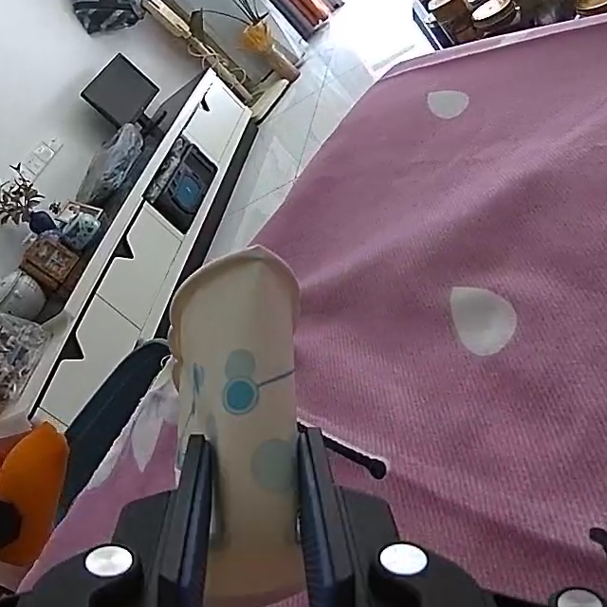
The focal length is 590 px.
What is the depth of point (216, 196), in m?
2.408
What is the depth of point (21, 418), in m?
1.547
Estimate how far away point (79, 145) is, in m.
2.402
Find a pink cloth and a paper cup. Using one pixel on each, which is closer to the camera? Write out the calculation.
Pink cloth: at (537, 176), depth ≈ 20.0 cm
Paper cup: at (236, 309), depth ≈ 12.9 cm
Comparison: 12.9 < 20.0
Closer: paper cup
